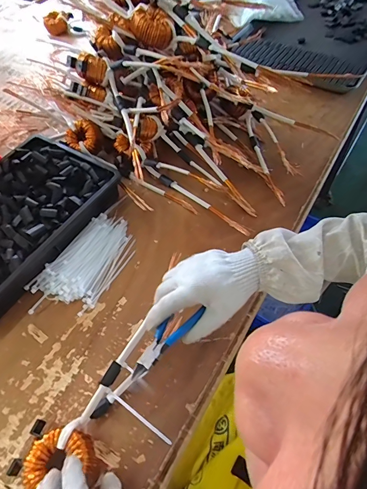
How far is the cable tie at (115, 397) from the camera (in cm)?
38.6
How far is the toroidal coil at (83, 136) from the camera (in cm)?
69.6
